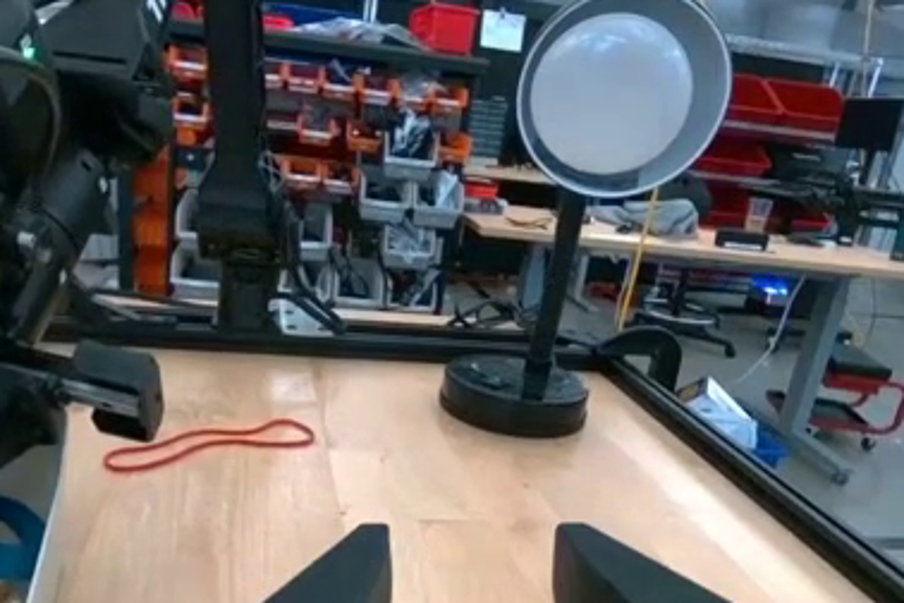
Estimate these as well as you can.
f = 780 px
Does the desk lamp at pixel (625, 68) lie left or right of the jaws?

right

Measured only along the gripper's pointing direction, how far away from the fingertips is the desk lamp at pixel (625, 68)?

Roughly 15.8 in ahead of the tips.

